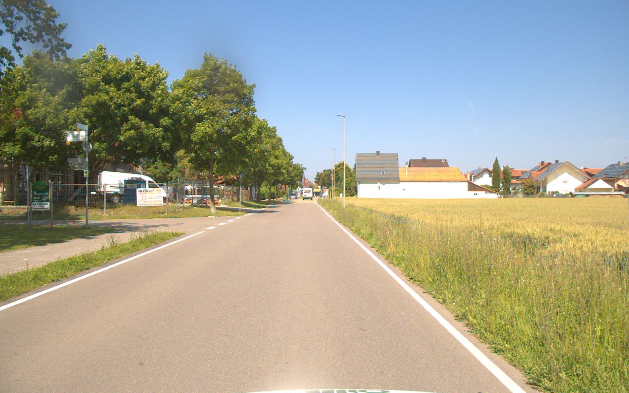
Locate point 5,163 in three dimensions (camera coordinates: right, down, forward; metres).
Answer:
(-18.79, -1.69, 31.66)

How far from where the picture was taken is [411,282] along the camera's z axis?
9.36 meters

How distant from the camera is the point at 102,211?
32.8 meters

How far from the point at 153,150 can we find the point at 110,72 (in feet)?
23.3

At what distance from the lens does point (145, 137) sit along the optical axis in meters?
32.0

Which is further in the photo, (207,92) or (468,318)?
(207,92)

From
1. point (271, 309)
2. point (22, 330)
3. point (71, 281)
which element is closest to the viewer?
point (22, 330)

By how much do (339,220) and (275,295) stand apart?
22.2 metres

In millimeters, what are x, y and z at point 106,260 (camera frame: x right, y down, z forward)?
(-4604, 1380, 11428)

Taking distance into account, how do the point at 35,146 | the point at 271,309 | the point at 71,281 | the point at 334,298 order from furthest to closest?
the point at 35,146, the point at 71,281, the point at 334,298, the point at 271,309

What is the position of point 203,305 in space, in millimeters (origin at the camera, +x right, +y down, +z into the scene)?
(-1565, 1436, 7117)

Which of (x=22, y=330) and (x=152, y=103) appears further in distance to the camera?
(x=152, y=103)

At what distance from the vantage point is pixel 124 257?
39.8 ft

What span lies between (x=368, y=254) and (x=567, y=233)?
462cm

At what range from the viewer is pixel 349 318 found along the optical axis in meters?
6.48

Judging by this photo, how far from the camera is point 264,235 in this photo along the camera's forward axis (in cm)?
1902

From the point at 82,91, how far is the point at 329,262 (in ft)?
86.9

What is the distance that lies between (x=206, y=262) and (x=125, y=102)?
23.5 m

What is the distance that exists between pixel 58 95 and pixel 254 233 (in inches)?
730

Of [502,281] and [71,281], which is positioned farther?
[71,281]

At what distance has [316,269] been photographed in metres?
10.6

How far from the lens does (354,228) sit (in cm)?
2195

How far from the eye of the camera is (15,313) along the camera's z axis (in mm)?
6590
